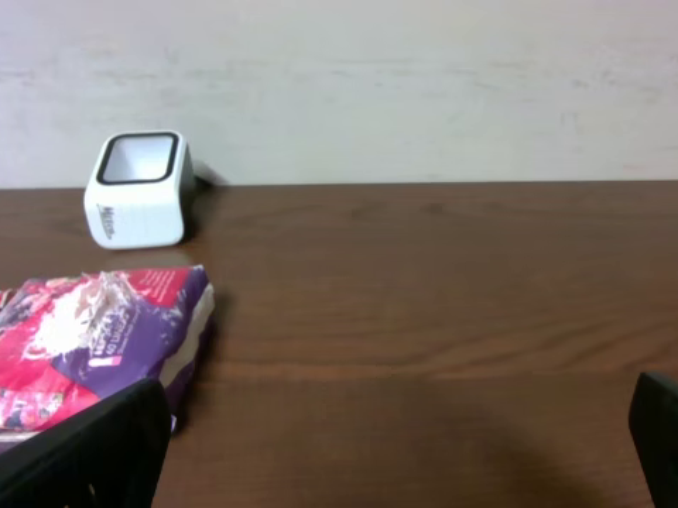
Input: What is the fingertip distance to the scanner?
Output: 42.6 cm.
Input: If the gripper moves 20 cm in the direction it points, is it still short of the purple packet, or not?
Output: No.
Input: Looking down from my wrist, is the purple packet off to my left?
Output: Yes.
